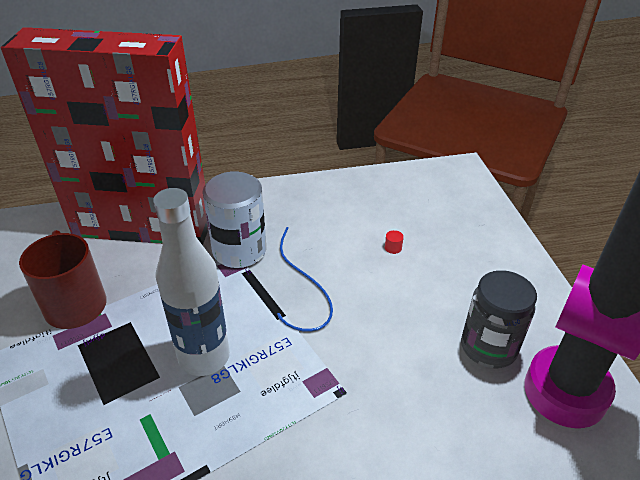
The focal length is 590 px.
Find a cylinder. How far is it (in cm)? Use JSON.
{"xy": [394, 242], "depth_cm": 79.2}
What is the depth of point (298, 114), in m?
2.509
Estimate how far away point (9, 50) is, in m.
0.638
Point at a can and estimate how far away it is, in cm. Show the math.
Location: (235, 218)
Opposite edges: (230, 172), (241, 267)
Size in the image = √((241 - 230)² + (267 - 172)²) = 96 px
True size ≈ 12.4 cm
Distance = focal length × true size / size in the image = 590 × 12.4 / 96 = 76.2 cm
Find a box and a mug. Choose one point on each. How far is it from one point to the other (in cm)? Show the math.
Box: pixel (110, 126), depth ≈ 69.2 cm
Mug: pixel (69, 289), depth ≈ 66.7 cm
Offset across the image ≈ 19.4 cm
Depth offset = 69.2 - 66.7 = 2.5 cm
Straight-line distance = √(offset across the image² + depth offset²) = √(19.4² + 2.5²) = 19.6 cm
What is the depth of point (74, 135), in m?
0.707
